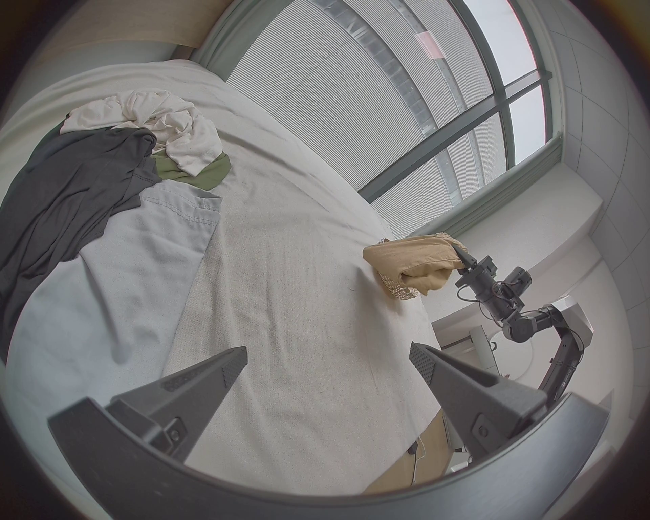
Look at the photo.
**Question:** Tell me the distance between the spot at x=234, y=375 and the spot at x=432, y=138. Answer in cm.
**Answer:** Approximately 169.5 centimeters

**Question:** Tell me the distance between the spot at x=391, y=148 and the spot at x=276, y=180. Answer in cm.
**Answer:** Approximately 117.6 centimeters

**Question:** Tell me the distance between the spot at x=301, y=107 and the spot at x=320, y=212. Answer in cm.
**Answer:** Approximately 88.6 centimeters

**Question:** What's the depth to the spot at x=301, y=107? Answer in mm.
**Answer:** Approximately 883 millimeters

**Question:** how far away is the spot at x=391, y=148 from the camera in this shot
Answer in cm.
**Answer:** Approximately 117.6 centimeters

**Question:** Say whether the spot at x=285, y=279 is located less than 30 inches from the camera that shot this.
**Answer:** Yes

